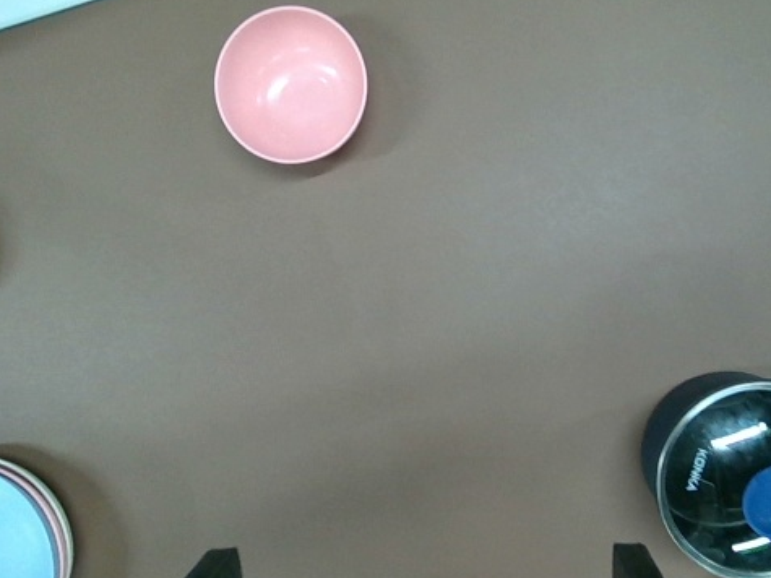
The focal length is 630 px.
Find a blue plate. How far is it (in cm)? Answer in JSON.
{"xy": [2, 570], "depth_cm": 61.5}
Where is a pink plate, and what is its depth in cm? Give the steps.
Pixel: (291, 81)
Endpoints: (290, 7), (290, 163)
Span in the image = 163 - 7 = 156 px
Real span ≈ 13.7 cm
Distance from the camera = focal length × real span / span in the image = 630 × 13.7 / 156 = 55.3 cm
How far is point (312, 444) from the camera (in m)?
0.624
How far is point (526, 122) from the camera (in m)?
0.585
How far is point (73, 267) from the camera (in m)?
0.624
